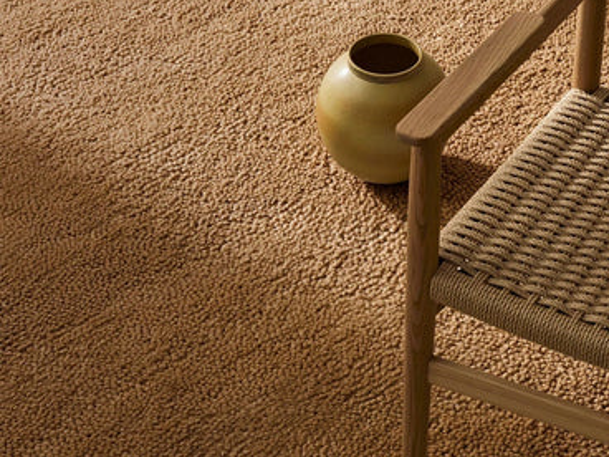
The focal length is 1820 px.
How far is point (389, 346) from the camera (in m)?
3.021
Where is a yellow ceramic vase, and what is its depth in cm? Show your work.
Pixel: (373, 105)
Edges: (354, 174), (393, 35)
Apparent size = sqrt((393 - 354)**2 + (174 - 35)**2) = 144 px
Actual size ~ 25.2 cm
Distance = focal length * actual size / apparent size = 1820 * 25.2 / 144 = 318.5 cm
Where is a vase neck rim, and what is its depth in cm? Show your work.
Pixel: (384, 57)
Edges: (348, 58), (421, 57)
Apparent size = sqrt((421 - 348)**2 + (58 - 57)**2) = 73 px
Actual size ~ 13.0 cm
Distance = focal length * actual size / apparent size = 1820 * 13.0 / 73 = 324.1 cm
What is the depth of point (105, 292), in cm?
311.6
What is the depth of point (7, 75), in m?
3.605
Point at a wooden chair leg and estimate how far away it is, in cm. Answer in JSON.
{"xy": [419, 333], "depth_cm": 243.7}
